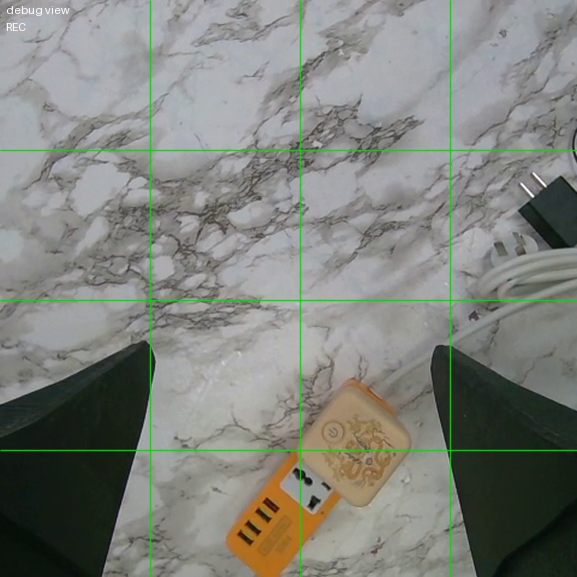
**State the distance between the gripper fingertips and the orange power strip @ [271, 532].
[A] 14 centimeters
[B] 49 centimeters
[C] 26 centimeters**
C

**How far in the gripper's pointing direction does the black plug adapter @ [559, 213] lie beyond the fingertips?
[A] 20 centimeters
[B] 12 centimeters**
A

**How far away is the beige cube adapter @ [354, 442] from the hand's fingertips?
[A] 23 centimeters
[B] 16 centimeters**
B

